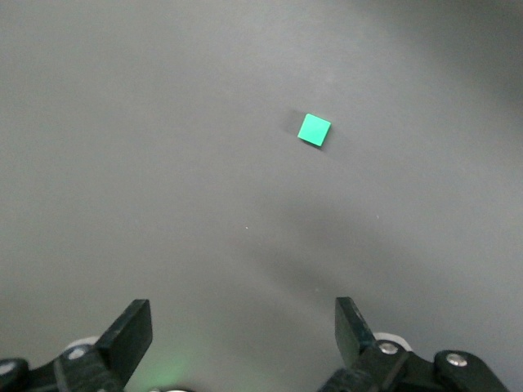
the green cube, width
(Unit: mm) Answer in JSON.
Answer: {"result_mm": 39}
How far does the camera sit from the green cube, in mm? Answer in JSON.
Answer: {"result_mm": 451}
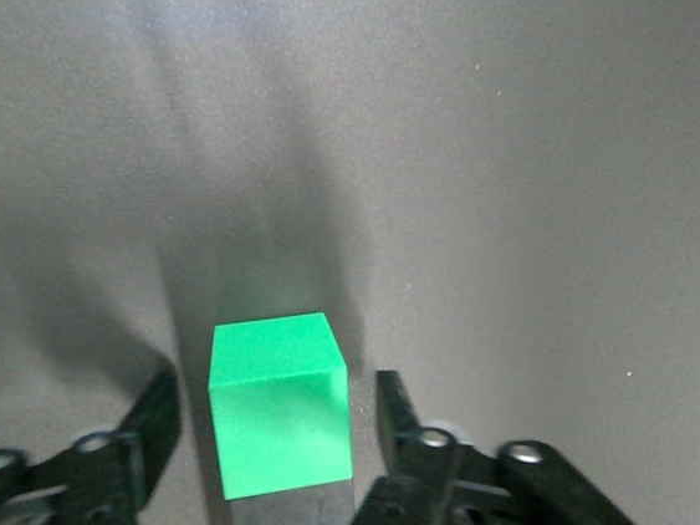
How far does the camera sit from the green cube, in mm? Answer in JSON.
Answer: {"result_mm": 123}
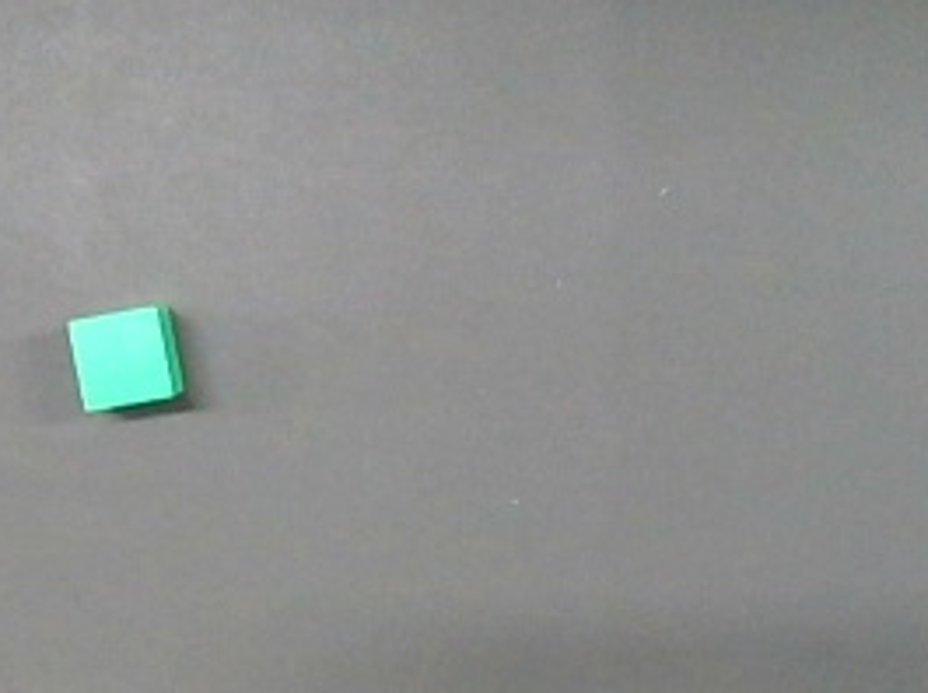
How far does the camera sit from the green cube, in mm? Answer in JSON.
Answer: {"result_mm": 528}
